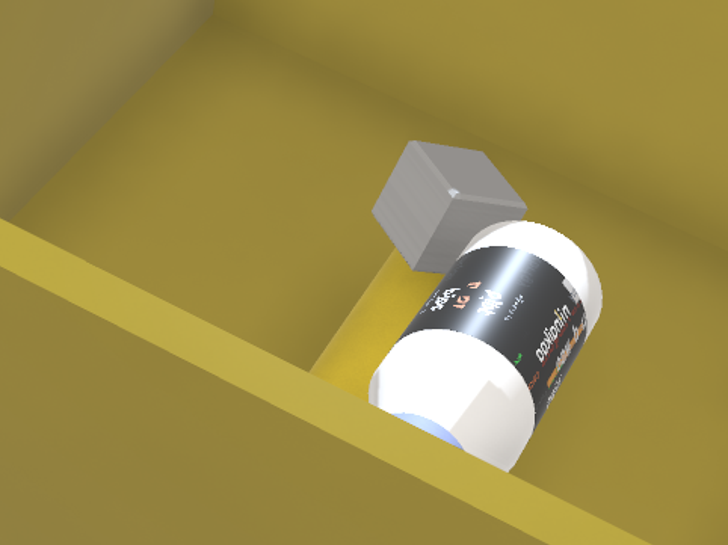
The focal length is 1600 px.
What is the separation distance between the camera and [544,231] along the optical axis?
1.560 feet

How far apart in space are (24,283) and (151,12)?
0.939 ft

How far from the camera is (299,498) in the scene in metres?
0.337

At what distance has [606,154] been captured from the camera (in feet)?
2.023

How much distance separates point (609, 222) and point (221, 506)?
30.4 centimetres

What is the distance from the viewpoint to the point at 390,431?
0.321m

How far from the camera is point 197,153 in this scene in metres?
0.605

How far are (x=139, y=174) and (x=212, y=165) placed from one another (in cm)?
2.8

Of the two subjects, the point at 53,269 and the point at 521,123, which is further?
the point at 521,123

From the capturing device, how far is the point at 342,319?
22.12 inches

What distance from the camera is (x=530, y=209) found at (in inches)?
24.27

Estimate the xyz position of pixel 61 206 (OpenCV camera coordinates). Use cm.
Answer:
(-10.9, -2.4, 57.4)

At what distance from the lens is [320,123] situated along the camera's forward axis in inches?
24.74

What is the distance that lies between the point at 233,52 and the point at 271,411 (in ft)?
1.141

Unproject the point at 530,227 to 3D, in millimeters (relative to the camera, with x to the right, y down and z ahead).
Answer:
(50, -14, 477)
